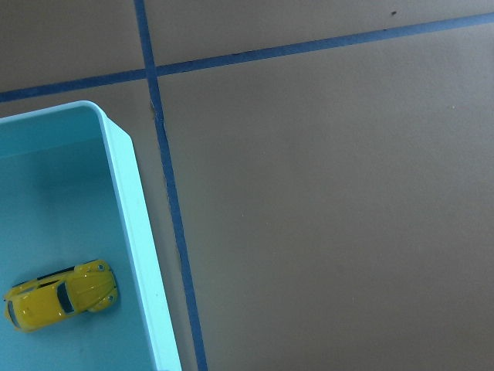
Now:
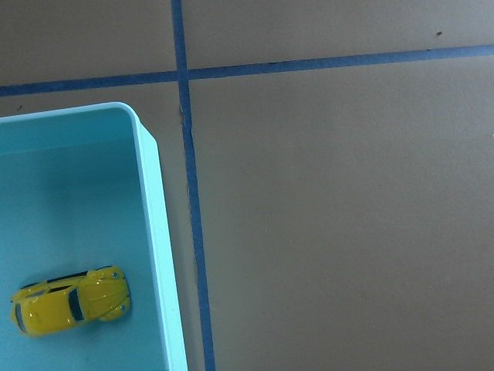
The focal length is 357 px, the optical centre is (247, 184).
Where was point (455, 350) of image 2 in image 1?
[432, 315]
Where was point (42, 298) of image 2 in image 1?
[32, 294]
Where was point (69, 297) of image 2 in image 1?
[58, 291]
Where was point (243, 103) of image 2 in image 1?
[211, 95]
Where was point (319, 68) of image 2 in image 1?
[281, 55]
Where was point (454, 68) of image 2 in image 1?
[410, 45]
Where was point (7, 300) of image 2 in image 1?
[1, 299]
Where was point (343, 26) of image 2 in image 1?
[301, 14]
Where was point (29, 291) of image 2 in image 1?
[21, 288]
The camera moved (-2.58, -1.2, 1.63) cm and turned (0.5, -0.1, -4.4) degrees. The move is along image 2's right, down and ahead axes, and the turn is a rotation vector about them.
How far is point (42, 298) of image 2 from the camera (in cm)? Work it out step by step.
Same point in image 1: (32, 294)
Lens distortion: small
Corrected for the turn = (32, 294) rotated by (-0.5, 0.1, 4.4) degrees = (24, 280)
Shift in x = 24 - 42 = -18 px
Pixels from centre = 24 - 247 = -223 px
Depth = (focal length * move right - pixels from centre * move ahead) / shift = (357 * (-2.58) - (-223) * 1.63) / (-18) = (-921.06 - (-363.49)) / (-18) = -557.57 / (-18) = 31.0 cm
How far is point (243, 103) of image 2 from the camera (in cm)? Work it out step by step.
Same point in image 1: (211, 95)
Lens distortion: small
Corrected for the turn = (211, 95) rotated by (-0.5, 0.1, 4.4) degrees = (219, 96)
Shift in x = 219 - 243 = -24 px
Pixels from centre = 219 - 247 = -28 px
Depth = (focal length * move right - pixels from centre * move ahead) / shift = (357 * (-2.58) - (-28) * 1.63) / (-24) = (-921.06 - (-45.64)) / (-24) = -875.42 / (-24) = 36.5 cm
